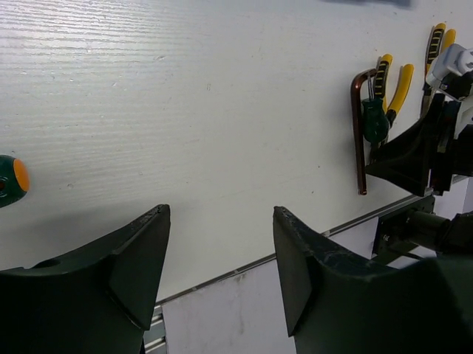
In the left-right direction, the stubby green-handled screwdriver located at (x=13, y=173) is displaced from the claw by 12.7 centimetres to the left.
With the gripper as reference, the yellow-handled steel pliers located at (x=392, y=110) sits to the right.
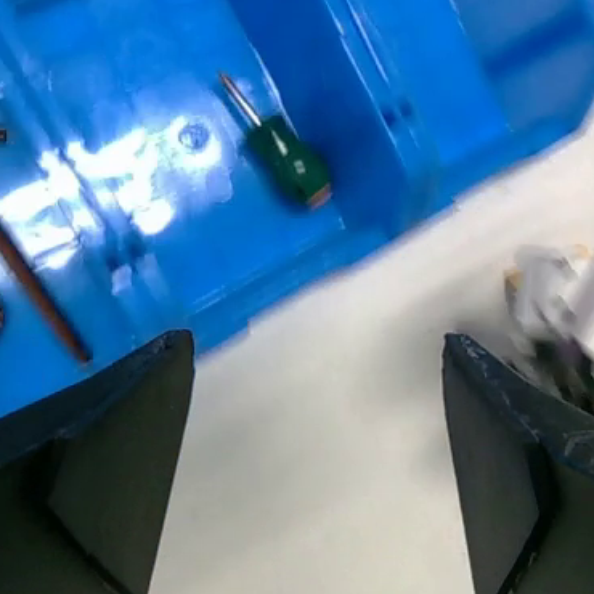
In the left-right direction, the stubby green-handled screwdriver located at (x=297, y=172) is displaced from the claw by 2.1 centimetres to the left.
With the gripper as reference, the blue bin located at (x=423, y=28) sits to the right.
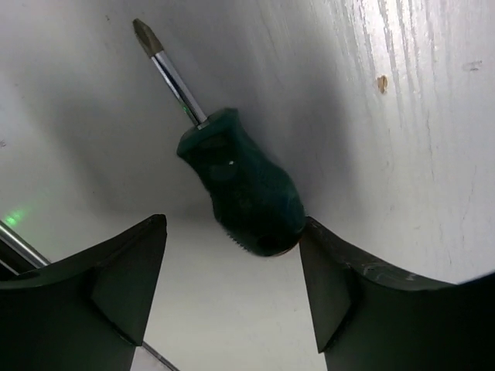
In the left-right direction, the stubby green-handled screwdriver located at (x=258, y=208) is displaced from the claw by 1.2 centimetres to the right.
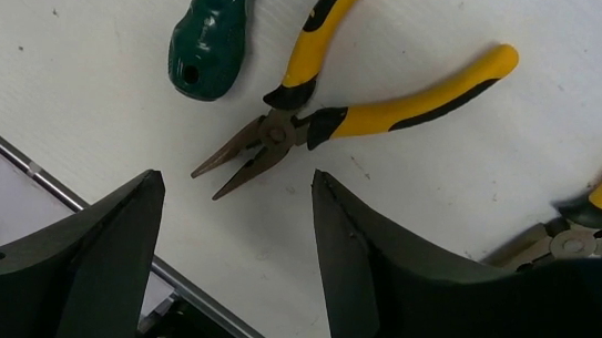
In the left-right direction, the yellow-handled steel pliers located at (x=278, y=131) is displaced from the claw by 1.7 centimetres to the right.
